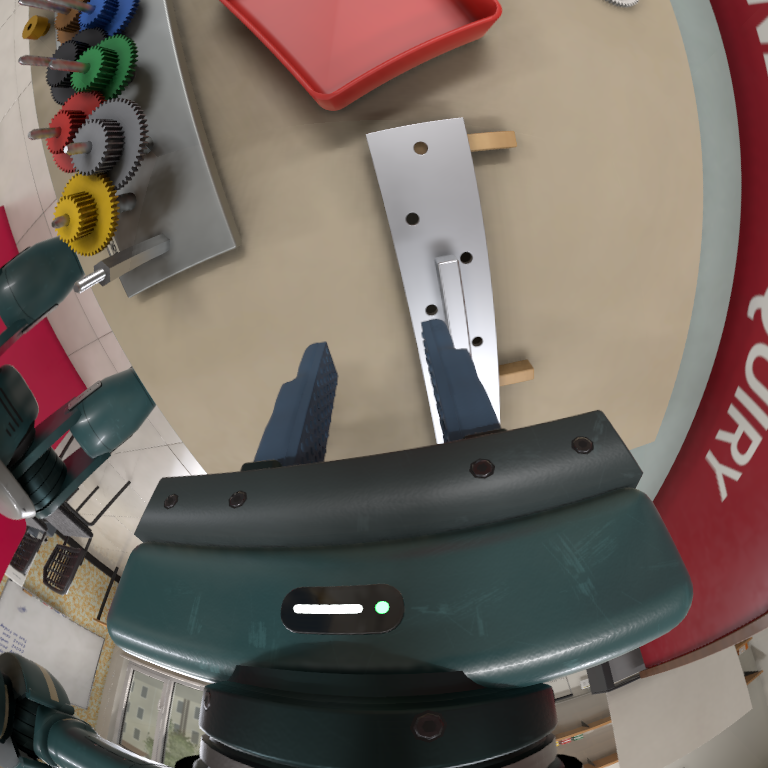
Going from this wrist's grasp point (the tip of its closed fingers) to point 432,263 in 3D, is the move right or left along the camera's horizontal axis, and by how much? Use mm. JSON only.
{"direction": "right", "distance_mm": 30}

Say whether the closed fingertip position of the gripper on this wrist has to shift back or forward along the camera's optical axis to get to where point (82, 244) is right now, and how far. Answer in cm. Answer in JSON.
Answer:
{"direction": "back", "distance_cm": 3.0}

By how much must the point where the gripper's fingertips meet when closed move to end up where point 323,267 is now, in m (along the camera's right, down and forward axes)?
(-0.035, -0.057, 0.046)

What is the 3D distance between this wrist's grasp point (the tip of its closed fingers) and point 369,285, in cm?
7.2

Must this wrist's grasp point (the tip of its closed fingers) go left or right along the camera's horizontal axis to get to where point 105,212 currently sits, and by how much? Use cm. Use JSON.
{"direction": "left", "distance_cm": 14.1}

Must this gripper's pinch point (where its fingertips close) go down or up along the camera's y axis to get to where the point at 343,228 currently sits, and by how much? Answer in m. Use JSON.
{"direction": "up", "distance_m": 0.077}

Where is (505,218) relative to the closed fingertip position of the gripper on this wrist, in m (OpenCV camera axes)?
(0.077, -0.086, 0.028)

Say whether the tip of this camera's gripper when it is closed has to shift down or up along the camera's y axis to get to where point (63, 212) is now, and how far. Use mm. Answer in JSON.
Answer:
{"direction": "up", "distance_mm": 72}

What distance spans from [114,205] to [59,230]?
1.39 inches

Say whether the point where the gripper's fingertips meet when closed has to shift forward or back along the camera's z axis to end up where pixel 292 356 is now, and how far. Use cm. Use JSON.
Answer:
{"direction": "forward", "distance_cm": 8.3}

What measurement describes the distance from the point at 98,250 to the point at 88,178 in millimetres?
42

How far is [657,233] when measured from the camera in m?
0.175

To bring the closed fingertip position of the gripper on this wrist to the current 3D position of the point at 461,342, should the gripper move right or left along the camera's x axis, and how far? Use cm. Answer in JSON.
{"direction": "right", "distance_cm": 4.9}

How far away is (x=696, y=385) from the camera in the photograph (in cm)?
27.2

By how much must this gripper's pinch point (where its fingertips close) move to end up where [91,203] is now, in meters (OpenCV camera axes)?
(-0.148, -0.078, -0.043)

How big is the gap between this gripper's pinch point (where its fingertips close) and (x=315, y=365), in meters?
0.033

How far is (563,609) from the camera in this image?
1.33 inches

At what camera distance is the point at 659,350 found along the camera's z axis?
23.3 cm

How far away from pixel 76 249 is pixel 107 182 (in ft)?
0.151

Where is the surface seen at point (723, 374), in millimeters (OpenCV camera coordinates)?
(426, -12, 267)
